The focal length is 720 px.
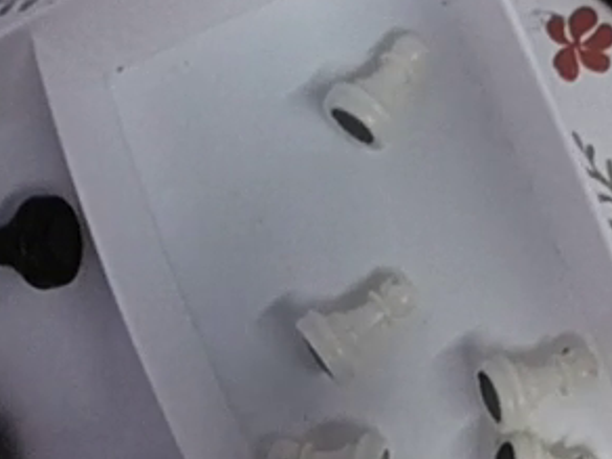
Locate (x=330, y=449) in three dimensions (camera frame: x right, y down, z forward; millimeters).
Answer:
(4, 46, 146)

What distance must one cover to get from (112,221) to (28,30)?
0.04 meters

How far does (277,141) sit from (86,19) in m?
0.05

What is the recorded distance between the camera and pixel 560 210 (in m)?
0.13

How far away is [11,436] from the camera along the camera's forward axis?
155 millimetres

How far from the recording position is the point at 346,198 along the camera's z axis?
0.15 meters

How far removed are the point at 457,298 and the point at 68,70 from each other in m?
0.09

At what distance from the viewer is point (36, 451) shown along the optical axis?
154 millimetres

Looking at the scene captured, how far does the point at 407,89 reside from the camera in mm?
146

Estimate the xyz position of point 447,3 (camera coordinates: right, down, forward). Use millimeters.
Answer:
(30, -49, 147)

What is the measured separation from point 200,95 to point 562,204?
80 mm

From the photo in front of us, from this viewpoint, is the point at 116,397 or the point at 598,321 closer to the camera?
the point at 598,321

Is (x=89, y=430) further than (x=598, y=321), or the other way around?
(x=89, y=430)

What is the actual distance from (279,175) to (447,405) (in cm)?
5.9

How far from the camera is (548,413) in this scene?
0.462ft

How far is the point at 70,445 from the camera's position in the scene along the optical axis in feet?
0.50

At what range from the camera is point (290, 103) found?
0.494ft

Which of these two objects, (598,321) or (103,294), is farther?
(103,294)

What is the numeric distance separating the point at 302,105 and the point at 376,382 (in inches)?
2.35

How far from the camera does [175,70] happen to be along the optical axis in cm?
15.4

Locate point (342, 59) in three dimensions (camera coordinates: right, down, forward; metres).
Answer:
(0.007, -0.036, 0.150)
